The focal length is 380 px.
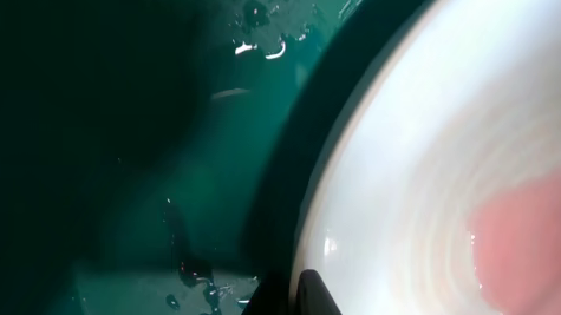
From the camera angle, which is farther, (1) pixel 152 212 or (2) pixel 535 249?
(2) pixel 535 249

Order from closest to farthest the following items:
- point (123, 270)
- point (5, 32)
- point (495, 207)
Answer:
1. point (5, 32)
2. point (123, 270)
3. point (495, 207)

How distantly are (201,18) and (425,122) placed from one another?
0.061 m

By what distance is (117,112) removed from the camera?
7.9 cm

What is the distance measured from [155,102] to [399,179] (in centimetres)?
6.4

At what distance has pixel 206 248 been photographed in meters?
0.096

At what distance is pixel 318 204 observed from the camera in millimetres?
95

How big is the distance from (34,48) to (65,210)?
0.034m

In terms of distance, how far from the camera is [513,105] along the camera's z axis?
105 mm

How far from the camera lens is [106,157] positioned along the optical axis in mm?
82

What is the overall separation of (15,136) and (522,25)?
4.74 inches

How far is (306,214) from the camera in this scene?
9.6cm

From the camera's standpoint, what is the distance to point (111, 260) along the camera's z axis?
91mm

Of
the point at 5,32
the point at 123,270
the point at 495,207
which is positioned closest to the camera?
the point at 5,32

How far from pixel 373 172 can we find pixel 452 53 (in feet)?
0.117

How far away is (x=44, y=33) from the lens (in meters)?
0.071

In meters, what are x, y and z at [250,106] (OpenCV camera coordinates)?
(-0.007, -0.011, 0.086)

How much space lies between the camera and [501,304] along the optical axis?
0.128 meters

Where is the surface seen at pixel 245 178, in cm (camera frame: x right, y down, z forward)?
(-0.8, 0.5, 9.2)

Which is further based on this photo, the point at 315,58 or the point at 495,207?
the point at 495,207

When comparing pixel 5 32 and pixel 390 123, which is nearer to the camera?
pixel 5 32

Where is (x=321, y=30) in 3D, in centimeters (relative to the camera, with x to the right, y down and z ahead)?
(0.9, -2.8, 8.4)
